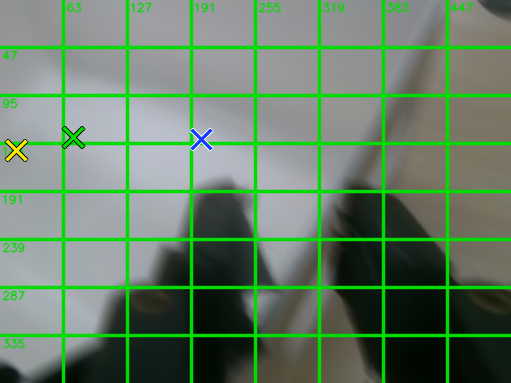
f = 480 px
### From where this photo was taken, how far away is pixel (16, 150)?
approx. 296 millimeters

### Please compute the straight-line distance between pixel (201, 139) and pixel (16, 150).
approx. 118 millimeters

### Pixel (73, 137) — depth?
approx. 295 millimeters

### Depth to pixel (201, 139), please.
approx. 282 millimeters

